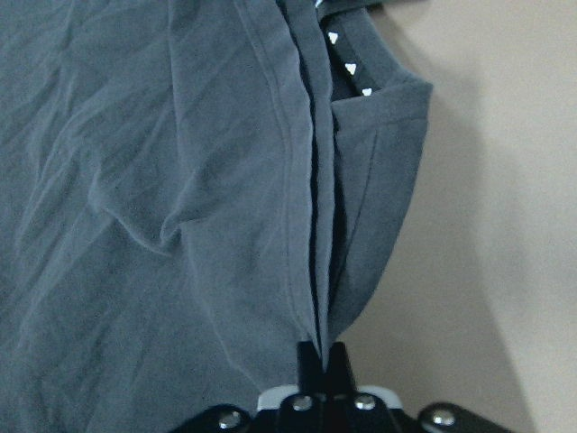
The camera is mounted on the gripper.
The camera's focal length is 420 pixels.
1. which one closer to camera, pixel (194, 311) or pixel (517, 292)?
It looks like pixel (517, 292) is nearer.
2. What's the depth of pixel (562, 120) in this frame in centimeters?
Its depth is about 18.0cm.
3. Give me the depth of pixel (89, 383). Use centimeters.
I'd estimate 23.0cm.
4. Which of these two is further from the camera: pixel (44, 248), pixel (249, 72)?
Pixel (44, 248), by depth.
5. how far between pixel (517, 292) and pixel (249, 72)
Use centimeters.
About 16.8cm apart.
6. Estimate how far from the lens pixel (535, 364) is. Use centimeters.
Somewhere near 16.8cm.
7. Could you tell me how far apart pixel (562, 120) and pixel (194, 311) really are in centimeters?
Just about 19.7cm.
